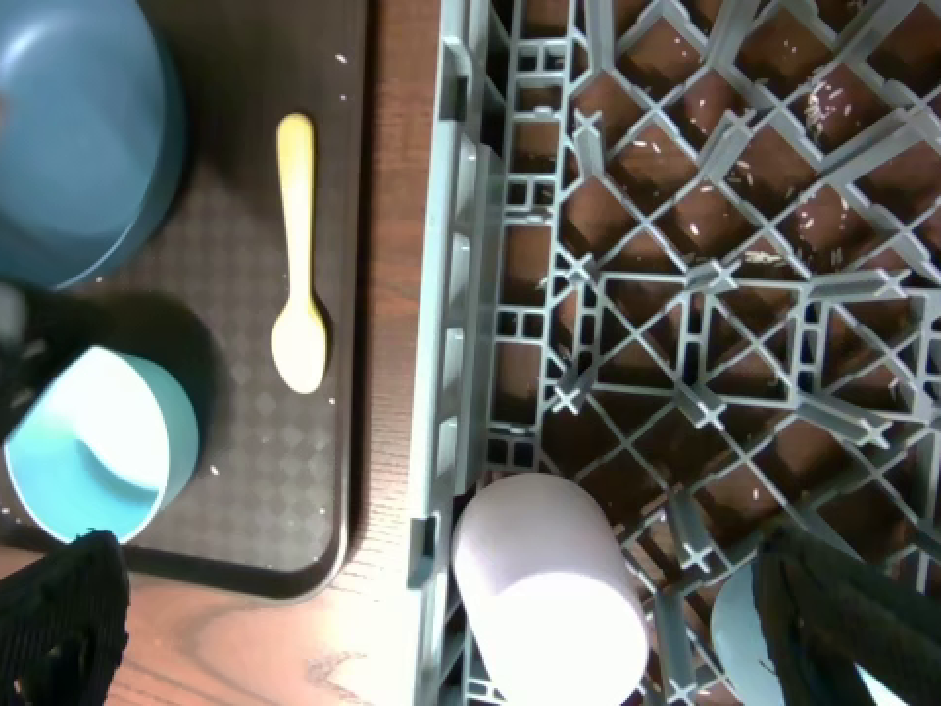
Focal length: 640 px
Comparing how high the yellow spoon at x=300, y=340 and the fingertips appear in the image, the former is higher.
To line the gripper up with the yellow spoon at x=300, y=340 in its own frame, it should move 7.5 cm to the left and 7.7 cm down.
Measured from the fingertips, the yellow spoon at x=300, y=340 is 28.8 cm away.
